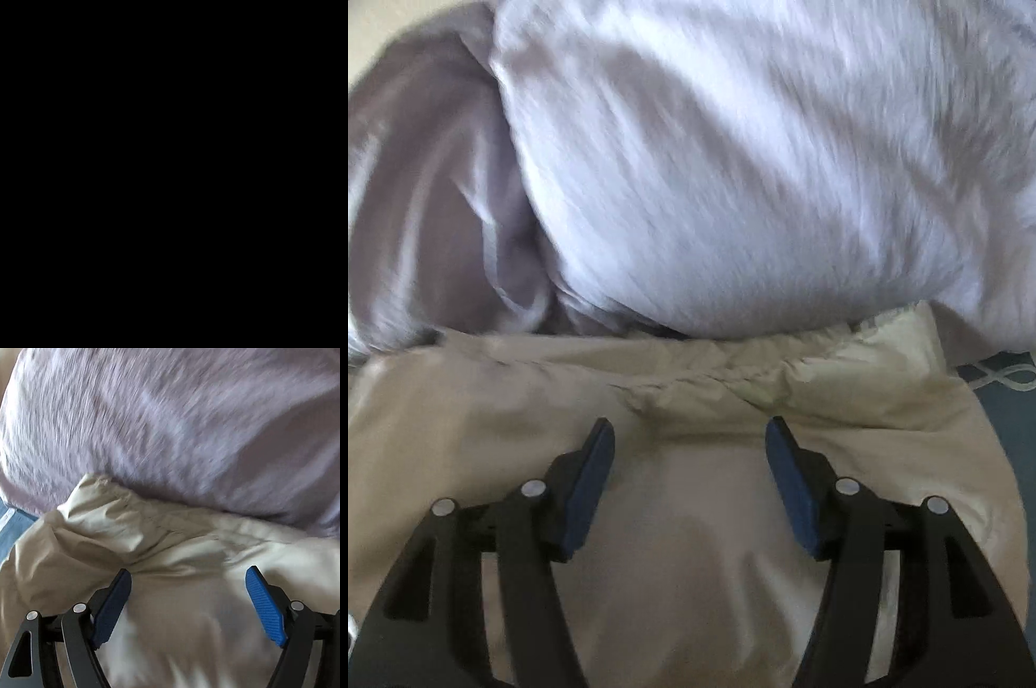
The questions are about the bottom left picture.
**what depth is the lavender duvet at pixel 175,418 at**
11.5 cm, roughly.

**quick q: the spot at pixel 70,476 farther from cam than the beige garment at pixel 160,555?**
yes

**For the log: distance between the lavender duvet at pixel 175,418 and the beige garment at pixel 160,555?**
Approximately 10.5 cm.

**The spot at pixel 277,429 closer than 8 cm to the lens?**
no

